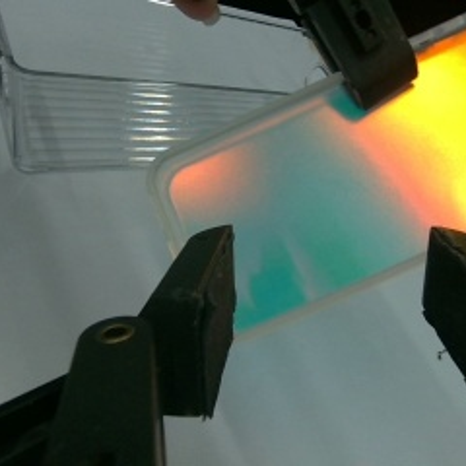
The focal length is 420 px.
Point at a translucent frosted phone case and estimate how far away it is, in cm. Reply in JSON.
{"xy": [332, 179], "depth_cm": 15.0}
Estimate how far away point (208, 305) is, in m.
0.07
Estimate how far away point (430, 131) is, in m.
0.15
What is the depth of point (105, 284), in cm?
23.4
